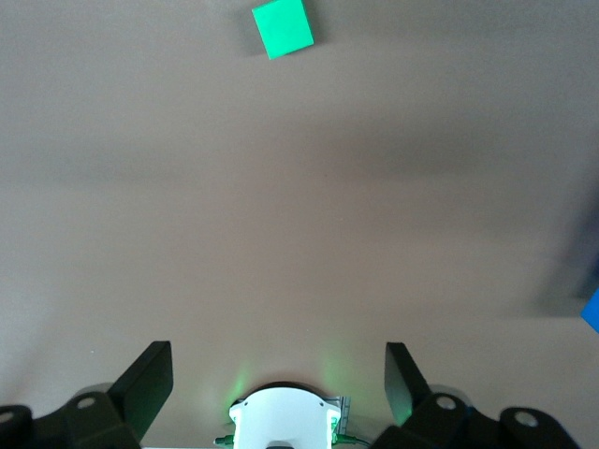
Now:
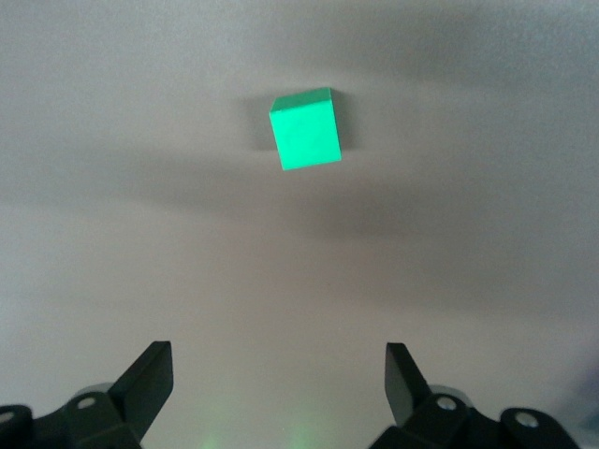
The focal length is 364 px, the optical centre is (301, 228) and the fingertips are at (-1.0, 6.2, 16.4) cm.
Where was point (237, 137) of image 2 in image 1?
[231, 45]
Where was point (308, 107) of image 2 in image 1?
[282, 1]
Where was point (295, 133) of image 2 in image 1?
[274, 24]
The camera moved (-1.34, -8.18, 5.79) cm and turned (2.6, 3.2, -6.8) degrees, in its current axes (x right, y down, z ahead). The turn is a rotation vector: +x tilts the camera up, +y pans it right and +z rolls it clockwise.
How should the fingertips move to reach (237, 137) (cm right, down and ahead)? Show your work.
In image 1: (231, 45)
Lens distortion: small
Corrected for the turn = (231, 45) rotated by (-2.6, -3.2, 6.8) degrees = (233, 55)
Disparity in y = 55 − 137 = -82 px
Pixels from centre = 55 − 228 = -173 px
Depth = (focal length × move down − pixels from centre × move ahead) ÷ disparity = (364 × (-8.18) − (-173) × 5.79) ÷ (-82) = (-2977.52 − (-1001.67)) ÷ (-82) = -1975.85 ÷ (-82) = 24.1 cm
Right of the camera = (x − centre x) × depth ÷ focal length = (237 − 301) × 24.1 ÷ 364 = -4.2 cm
Down from the camera = (y − centre y) × depth ÷ focal length = (137 − 228) × 24.1 ÷ 364 = -6.0 cm
From the fingertips = (right, down, depth) − fingertips = (-4.2, -6.0, 24.1) − (-1.0, 6.2, 16.4) = (-3.2, -12.2, 7.7) cm
Would the fingertips close on that exact spot? no
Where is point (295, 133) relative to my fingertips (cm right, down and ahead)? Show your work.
In image 1: (274, 24)
Lens distortion: small
Corrected for the turn = (274, 24) rotated by (-2.6, -3.2, 6.8) degrees = (277, 42)
Disparity in y = 42 − 133 = -91 px
Pixels from centre = 42 − 228 = -186 px
Depth = (focal length × move down − pixels from centre × move ahead) ÷ disparity = (364 × (-8.18) − (-186) × 5.79) ÷ (-91) = (-2977.52 − (-1076.94)) ÷ (-91) = -1900.58 ÷ (-91) = 20.9 cm
Right of the camera = (x − centre x) × depth ÷ focal length = (295 − 301) × 20.9 ÷ 364 = -0.3 cm
Down from the camera = (y − centre y) × depth ÷ focal length = (133 − 228) × 20.9 ÷ 364 = -5.5 cm
From the fingertips = (right, down, depth) − fingertips = (-0.3, -5.5, 20.9) − (-1.0, 6.2, 16.4) = (0.7, -11.7, 4.5) cm
Would the fingertips close on that exact spot? no
